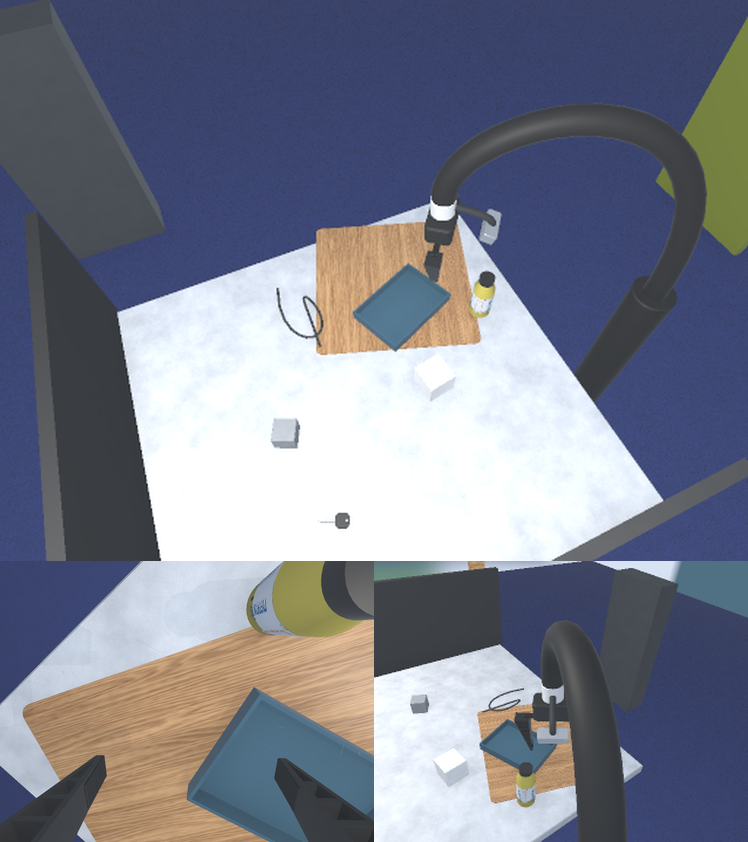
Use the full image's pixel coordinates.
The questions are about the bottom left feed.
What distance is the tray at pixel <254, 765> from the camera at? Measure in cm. 20.8
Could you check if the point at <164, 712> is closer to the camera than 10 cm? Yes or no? no
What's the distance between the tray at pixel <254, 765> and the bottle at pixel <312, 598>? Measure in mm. 163
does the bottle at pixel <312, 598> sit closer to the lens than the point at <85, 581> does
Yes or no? yes
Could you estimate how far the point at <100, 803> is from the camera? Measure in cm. 24.1
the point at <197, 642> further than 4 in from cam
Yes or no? yes
